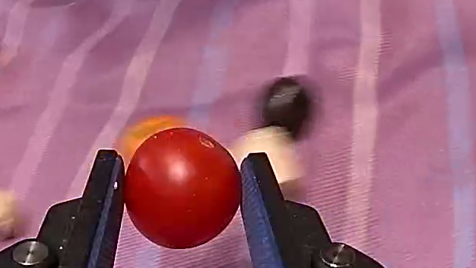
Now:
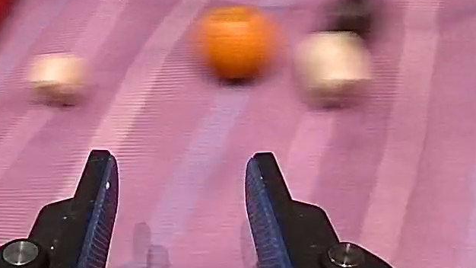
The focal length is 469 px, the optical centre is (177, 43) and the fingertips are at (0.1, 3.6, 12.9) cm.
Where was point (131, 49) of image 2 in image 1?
[66, 173]
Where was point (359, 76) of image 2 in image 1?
[294, 175]
